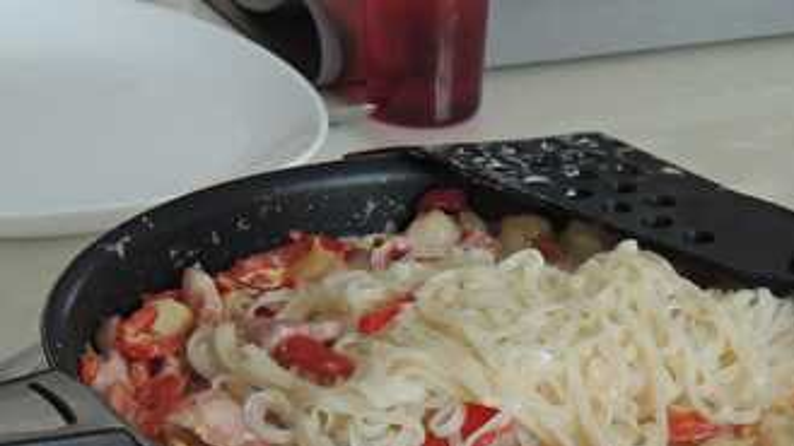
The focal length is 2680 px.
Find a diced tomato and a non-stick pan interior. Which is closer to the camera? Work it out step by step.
Diced tomato: at (314, 360), depth ≈ 79.6 cm
Non-stick pan interior: at (355, 213), depth ≈ 89.4 cm
Depths: 79.6 < 89.4
Answer: diced tomato
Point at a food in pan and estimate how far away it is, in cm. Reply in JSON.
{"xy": [500, 386], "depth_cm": 77.9}
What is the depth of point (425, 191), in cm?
89.8
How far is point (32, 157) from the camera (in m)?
1.060
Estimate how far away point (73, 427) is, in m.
0.684
